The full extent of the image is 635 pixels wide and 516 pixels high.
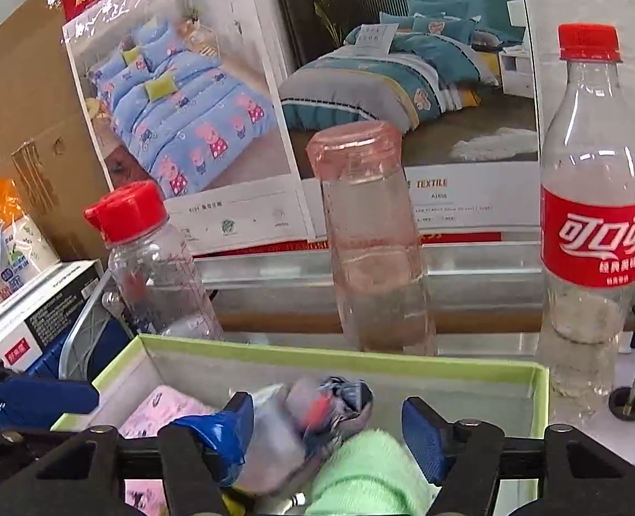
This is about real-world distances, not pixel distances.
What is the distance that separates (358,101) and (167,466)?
290 mm

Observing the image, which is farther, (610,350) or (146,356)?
(146,356)

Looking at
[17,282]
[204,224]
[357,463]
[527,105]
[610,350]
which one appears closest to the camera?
[357,463]

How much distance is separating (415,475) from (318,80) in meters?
0.28

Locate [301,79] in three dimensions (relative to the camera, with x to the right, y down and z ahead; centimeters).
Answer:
(-1.3, -14.0, 30.4)

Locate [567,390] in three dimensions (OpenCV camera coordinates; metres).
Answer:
(0.162, 0.082, 0.223)

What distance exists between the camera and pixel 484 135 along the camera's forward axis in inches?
11.35

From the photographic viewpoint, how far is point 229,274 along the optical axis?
339 mm

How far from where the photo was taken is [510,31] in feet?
0.80

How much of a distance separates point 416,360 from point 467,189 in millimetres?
169

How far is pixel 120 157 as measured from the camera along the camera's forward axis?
375 mm

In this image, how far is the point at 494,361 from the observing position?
0.609ft

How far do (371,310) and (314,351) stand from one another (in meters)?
0.04

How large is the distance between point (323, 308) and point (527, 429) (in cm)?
18.1

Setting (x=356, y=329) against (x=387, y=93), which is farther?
(x=387, y=93)

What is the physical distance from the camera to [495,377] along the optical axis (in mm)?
186

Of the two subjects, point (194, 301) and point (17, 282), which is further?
point (17, 282)

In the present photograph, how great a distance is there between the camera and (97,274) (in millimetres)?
391

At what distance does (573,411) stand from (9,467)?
302 mm

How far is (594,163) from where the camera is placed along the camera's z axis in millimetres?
157

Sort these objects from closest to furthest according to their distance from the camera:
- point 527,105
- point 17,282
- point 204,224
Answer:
point 527,105
point 204,224
point 17,282

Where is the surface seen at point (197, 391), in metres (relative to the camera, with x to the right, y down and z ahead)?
(-0.089, 0.097, 0.286)

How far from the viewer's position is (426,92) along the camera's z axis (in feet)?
0.94
